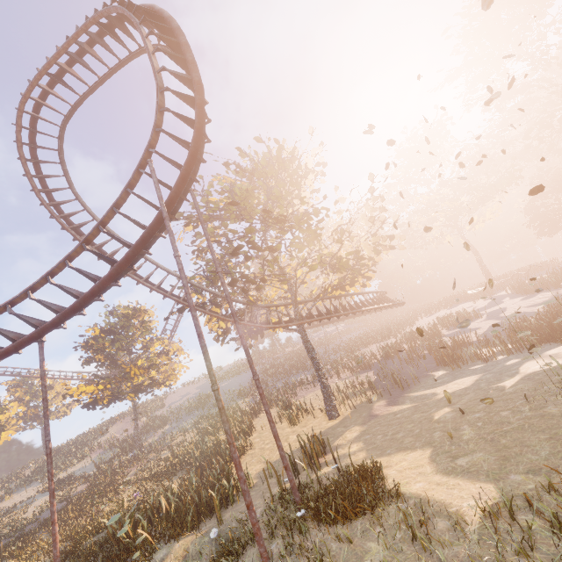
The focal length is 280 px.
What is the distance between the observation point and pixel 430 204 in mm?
37000

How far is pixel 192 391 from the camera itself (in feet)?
185

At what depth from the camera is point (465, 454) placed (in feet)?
23.7

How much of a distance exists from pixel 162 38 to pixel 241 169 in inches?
362

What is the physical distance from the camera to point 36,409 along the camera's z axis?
44.7 meters

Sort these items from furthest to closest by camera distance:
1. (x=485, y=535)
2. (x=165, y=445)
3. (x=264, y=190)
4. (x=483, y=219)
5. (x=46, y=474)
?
(x=483, y=219), (x=46, y=474), (x=165, y=445), (x=264, y=190), (x=485, y=535)

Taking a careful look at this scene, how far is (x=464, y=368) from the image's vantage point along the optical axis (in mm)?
17359

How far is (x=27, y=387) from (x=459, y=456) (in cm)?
6374

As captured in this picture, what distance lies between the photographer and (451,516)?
4.94 metres

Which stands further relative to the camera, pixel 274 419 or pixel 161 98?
pixel 274 419

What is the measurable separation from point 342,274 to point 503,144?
36.7 m

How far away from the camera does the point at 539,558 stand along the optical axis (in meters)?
3.81

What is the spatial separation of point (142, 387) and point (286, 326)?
2031 centimetres

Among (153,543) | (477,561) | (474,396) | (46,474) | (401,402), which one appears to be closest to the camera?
(477,561)

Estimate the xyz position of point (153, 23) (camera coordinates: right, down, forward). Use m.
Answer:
(-4.85, -9.78, 10.66)

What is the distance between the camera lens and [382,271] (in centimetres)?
7831

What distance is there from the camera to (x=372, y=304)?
25.8 meters

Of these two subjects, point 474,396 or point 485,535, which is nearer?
point 485,535

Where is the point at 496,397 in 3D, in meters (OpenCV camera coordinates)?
(7.71, 4.16, 10.05)

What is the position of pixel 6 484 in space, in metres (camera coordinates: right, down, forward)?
(-39.12, 28.98, 40.06)

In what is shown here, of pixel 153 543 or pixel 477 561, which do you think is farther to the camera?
pixel 153 543

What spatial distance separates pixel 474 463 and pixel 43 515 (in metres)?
32.1

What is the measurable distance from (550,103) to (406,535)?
52.7m
